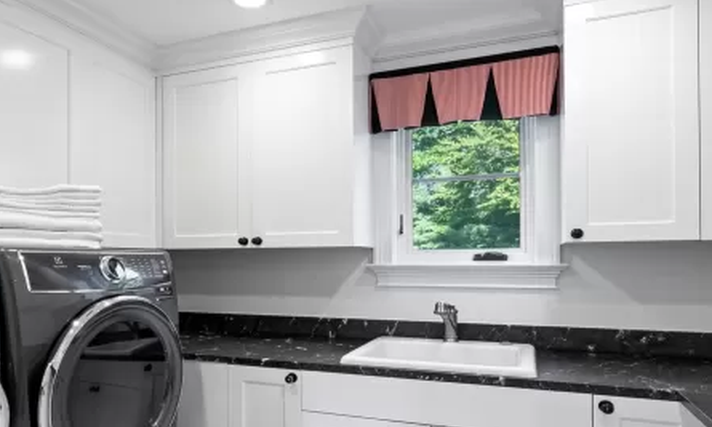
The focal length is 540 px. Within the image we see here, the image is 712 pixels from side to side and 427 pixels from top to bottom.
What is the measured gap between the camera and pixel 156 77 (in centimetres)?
261

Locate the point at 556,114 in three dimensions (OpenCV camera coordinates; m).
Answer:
(0.81, -0.40, 2.42)

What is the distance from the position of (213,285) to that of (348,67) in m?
1.32

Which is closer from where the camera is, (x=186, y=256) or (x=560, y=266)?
(x=560, y=266)

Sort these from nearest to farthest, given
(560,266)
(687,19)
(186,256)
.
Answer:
(687,19) < (560,266) < (186,256)

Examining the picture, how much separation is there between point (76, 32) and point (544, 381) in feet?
7.06

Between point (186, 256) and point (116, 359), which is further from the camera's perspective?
point (186, 256)

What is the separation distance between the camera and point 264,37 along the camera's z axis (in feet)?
7.91

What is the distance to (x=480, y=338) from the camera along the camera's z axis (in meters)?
2.41

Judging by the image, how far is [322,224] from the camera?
2.34m

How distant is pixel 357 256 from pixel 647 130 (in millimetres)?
1249

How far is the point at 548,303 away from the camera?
2373 mm

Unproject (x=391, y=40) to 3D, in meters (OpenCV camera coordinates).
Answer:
(0.14, -0.78, 2.58)

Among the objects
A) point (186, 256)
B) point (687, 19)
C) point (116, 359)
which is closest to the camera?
point (116, 359)

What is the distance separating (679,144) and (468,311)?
39.4 inches

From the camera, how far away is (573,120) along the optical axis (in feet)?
6.77

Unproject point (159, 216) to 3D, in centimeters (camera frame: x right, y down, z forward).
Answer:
(-96, 2, 256)

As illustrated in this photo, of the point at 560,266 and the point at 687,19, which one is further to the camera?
the point at 560,266

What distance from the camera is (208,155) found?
2504 millimetres

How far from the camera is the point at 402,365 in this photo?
186cm

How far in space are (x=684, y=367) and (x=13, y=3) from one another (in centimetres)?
268

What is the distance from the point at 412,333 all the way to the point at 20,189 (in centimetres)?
170

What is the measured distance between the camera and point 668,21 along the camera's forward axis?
199cm
